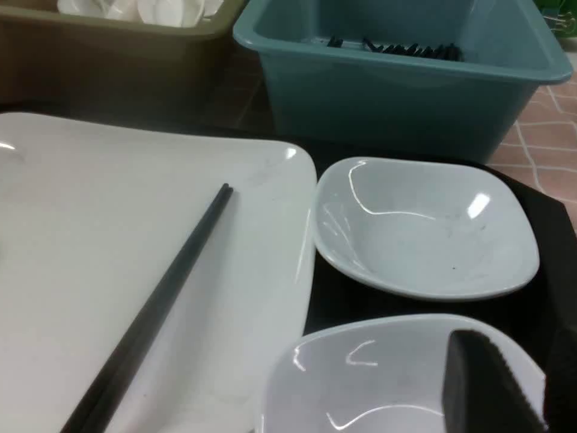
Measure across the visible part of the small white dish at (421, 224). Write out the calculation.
Actual size: about 12.6 cm
Edges: (313, 221), (535, 239)
Size in pixels = sqrt((535 - 313)^2 + (239 - 221)^2) = 223 px
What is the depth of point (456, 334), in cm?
10.7
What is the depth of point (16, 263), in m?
0.304
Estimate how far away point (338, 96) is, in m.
0.387
